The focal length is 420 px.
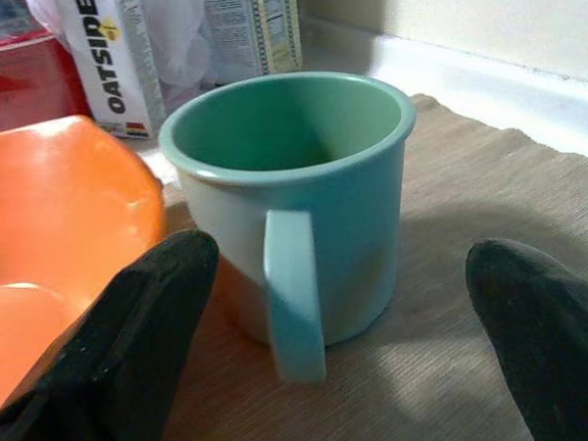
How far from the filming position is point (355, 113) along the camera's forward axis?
161mm

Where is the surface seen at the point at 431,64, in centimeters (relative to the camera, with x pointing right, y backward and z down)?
(11.0, -32.6, -12.5)

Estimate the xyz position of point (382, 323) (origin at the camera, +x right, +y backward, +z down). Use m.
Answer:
(0.034, -0.159, 0.040)

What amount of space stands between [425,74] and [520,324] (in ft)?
0.96

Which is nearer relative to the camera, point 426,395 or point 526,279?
point 526,279

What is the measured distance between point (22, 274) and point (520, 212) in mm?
232

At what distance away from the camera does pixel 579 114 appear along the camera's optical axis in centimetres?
24.1

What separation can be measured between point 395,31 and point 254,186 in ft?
1.02

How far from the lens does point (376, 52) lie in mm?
376

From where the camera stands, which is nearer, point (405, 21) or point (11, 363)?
point (11, 363)

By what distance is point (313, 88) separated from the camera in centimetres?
16.5

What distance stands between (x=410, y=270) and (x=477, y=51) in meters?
0.20

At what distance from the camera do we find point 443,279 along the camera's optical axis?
17.2 centimetres

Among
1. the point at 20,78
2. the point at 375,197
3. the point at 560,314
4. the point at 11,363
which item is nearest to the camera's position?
the point at 560,314

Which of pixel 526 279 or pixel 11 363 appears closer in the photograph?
pixel 526 279

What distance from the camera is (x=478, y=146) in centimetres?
25.1

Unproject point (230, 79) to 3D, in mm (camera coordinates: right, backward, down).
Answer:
(-57, -373, -127)

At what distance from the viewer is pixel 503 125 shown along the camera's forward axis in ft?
0.89

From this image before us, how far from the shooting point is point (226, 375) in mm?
149

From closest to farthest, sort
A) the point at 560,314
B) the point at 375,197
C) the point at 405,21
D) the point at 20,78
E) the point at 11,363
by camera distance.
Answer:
1. the point at 560,314
2. the point at 375,197
3. the point at 11,363
4. the point at 20,78
5. the point at 405,21

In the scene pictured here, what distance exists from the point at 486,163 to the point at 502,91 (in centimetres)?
7.8

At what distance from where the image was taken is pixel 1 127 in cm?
29.1
